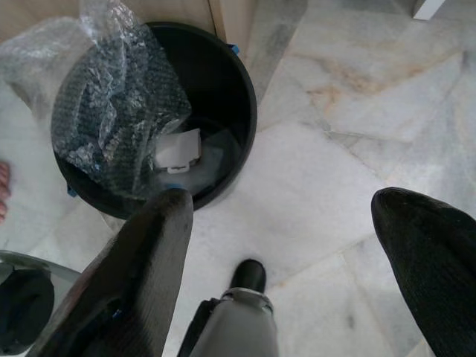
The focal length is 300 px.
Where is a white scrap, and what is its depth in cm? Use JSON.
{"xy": [178, 149], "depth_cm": 62.6}
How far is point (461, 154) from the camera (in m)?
0.634
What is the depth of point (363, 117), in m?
0.655
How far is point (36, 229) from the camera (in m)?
0.687
